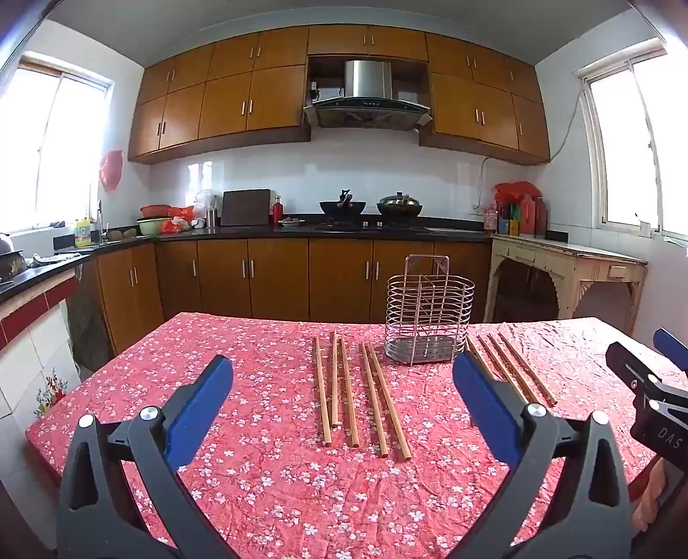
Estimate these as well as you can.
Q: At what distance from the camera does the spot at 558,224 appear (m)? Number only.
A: 1.57
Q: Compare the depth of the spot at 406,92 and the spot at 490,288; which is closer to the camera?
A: spot at 490,288
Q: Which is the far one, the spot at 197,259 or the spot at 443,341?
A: spot at 197,259
